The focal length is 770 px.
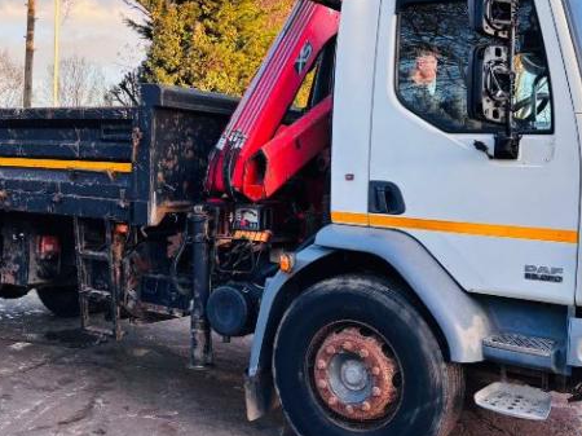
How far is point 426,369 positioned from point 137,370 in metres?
2.94

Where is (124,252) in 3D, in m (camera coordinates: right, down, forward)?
(-1.17, 0.25, 5.41)

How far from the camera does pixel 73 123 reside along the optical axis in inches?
205

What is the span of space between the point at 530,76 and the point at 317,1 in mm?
1382

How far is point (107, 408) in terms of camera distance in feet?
17.0

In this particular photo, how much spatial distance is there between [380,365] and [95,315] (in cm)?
315

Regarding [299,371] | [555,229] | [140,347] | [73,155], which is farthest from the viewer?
[140,347]

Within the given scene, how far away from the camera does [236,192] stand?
468 cm

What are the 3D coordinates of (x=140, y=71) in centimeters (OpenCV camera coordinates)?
(-288, -279, 1450)

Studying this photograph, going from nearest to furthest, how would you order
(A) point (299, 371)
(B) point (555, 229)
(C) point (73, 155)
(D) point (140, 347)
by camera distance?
(B) point (555, 229) < (A) point (299, 371) < (C) point (73, 155) < (D) point (140, 347)

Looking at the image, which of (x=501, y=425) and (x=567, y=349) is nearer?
(x=567, y=349)

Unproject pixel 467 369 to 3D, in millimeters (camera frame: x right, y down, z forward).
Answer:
(931, 798, 4178)

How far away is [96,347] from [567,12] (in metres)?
4.82

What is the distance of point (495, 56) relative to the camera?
3.49 m

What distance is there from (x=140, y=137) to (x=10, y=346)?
301 centimetres

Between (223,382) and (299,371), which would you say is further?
(223,382)

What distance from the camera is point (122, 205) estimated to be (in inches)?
194

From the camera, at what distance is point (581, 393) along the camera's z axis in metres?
4.00

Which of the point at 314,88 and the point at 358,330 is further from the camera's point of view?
the point at 314,88

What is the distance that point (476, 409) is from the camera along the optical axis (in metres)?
5.15

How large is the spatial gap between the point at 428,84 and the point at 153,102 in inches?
68.4

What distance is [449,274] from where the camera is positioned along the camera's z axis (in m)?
3.95

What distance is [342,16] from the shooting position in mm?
4288
